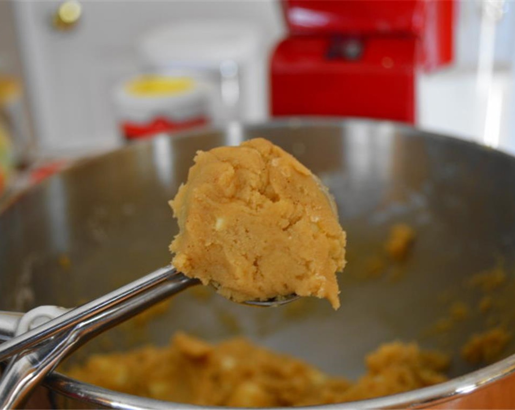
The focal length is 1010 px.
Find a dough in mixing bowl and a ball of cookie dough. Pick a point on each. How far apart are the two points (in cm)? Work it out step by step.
Dough in mixing bowl: pixel (255, 373), depth: about 39.2 cm
Ball of cookie dough: pixel (257, 224), depth: about 30.0 cm
Offset in the image plane: about 6.0 cm
Depth offset = 39.2 - 30.0 = 9.2 cm
Distance = sqrt(offset in the image plane^2 + depth offset^2) = sqrt(6.0^2 + 9.2^2) = 11.0 cm
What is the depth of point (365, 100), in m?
0.443
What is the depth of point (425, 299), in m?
0.403
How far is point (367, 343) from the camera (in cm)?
41.4
